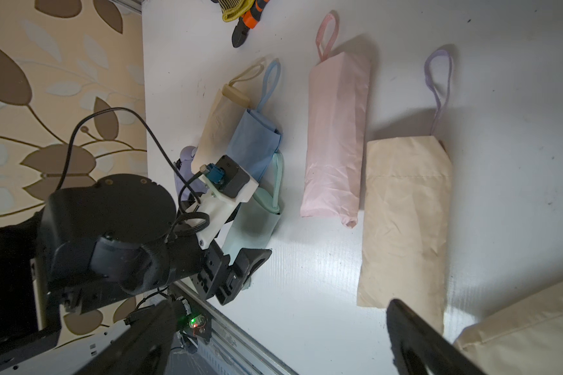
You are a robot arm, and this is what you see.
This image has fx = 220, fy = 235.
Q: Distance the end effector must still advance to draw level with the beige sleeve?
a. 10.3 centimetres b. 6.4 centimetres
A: a. 10.3 centimetres
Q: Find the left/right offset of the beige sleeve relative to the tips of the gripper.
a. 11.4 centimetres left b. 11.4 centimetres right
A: b. 11.4 centimetres right
